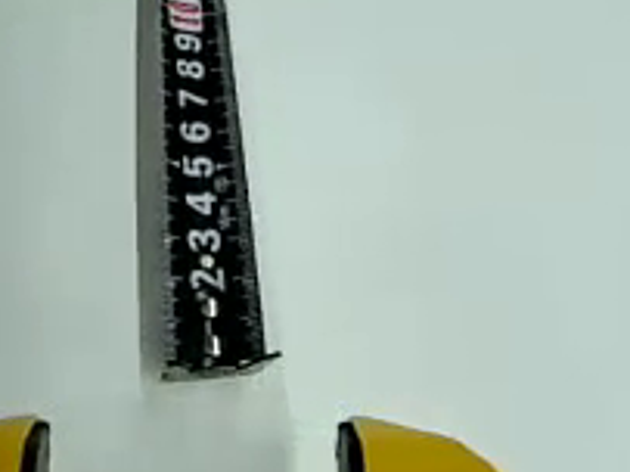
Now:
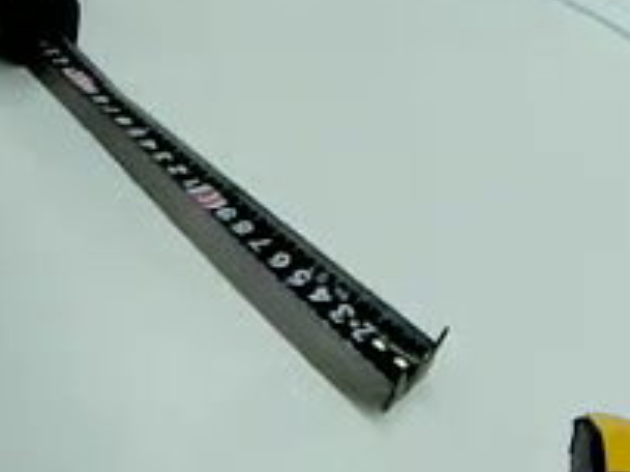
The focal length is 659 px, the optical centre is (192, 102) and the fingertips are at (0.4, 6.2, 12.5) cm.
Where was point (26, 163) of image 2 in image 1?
out of view
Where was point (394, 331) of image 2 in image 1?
[234, 304]
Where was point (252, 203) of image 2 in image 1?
[223, 49]
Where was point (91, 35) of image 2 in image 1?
out of view
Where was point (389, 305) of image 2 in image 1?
[255, 270]
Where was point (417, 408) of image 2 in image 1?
[204, 394]
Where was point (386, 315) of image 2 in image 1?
[245, 277]
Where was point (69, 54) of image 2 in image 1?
out of view
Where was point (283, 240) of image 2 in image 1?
[220, 112]
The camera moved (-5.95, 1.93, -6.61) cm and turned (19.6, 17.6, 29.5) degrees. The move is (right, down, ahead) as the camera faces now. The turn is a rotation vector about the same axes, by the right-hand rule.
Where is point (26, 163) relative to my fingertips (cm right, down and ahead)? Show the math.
Match in image 1: out of view, so can't triangulate
Estimated depth ~ 27.3 cm
Right of the camera = (x - centre x) * depth / focal length = (26 - 192) * 27.3 / 659 = -6.9 cm
Down from the camera = (y - centre y) * depth / focal length = (163 - 102) * 27.3 / 659 = 2.5 cm
Offset = (right, down, depth) - fingertips = (-6.9, 2.5, 27.3) - (0.4, 6.2, 12.5) = (-7.3, -3.7, 14.8) cm
Is that point where the fingertips would close? no
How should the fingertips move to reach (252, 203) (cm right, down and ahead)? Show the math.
Match in image 1: (223, 49)
Lens distortion: small
With the camera's turn undone = (223, 49) rotated by (-19.6, -17.6, -29.5) degrees = (50, 318)
Disparity in x = 50 - 252 = -202 px
Pixels from centre = 50 - 192 = -142 px
Depth = (focal length * move right - pixels from centre * move ahead) / disparity = (659 * (-5.95) - (-142) * (-6.61)) / (-202) = (-3921.05 - 938.62) / (-202) = -4859.67 / (-202) = 24.1 cm
Right of the camera = (x - centre x) * depth / focal length = (252 - 192) * 24.1 / 659 = 2.2 cm
Down from the camera = (y - centre y) * depth / focal length = (203 - 102) * 24.1 / 659 = 3.7 cm
Offset = (right, down, depth) - fingertips = (2.2, 3.7, 24.1) - (0.4, 6.2, 12.5) = (1.8, -2.5, 11.6) cm
Is that point where the fingertips would close? no
